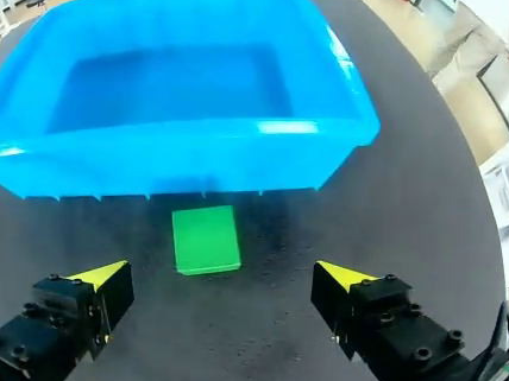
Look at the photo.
I'm wondering whether the green cube is less wide than 7 cm. (Y/N) -> Y.
How far off is the green cube from whoever took this picture? Answer in a sentence. -> It's about 11.5 cm away.
